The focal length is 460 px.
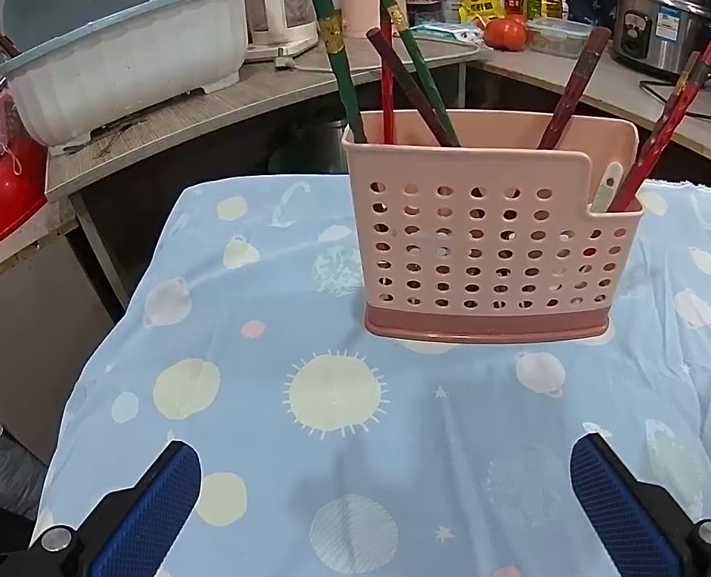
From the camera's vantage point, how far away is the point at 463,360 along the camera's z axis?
304mm

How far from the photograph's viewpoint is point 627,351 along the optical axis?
288 millimetres

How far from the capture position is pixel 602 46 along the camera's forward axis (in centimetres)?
22.7

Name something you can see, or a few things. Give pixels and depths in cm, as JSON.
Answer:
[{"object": "pink perforated utensil holder", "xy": [492, 241], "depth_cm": 26.1}, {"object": "blue patterned tablecloth", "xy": [352, 463], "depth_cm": 25.5}, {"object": "white dish tub", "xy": [130, 49], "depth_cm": 53.4}, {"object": "pale spoon handle", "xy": [603, 193], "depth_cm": 28.1}]

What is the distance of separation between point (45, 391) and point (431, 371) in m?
0.716

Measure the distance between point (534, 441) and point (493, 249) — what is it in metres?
0.120

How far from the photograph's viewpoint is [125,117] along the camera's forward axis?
64.2 centimetres

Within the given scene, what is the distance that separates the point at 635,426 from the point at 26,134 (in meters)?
0.926

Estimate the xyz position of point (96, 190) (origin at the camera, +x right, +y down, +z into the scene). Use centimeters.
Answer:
(-37.8, -14.4, 57.6)

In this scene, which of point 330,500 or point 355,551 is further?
point 330,500

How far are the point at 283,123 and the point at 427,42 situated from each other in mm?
344

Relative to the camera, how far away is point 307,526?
227 mm

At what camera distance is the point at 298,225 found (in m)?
0.435

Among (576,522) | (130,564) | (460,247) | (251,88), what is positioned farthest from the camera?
(251,88)

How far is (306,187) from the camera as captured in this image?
479 millimetres

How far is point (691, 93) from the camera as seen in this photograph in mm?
216

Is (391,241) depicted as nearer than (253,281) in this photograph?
Yes

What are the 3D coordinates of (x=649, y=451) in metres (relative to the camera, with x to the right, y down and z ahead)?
(0.182, 0.101, 0.227)
